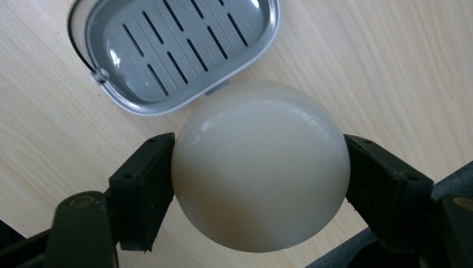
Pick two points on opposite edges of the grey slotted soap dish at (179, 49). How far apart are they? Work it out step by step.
Actual span ~ 11.5 cm
Opposite edges: (81, 58), (256, 58)
Span in pixels = 256 - 81 = 175 px
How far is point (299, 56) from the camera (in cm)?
21.6
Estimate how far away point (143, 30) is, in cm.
17.7
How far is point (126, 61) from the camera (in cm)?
18.1
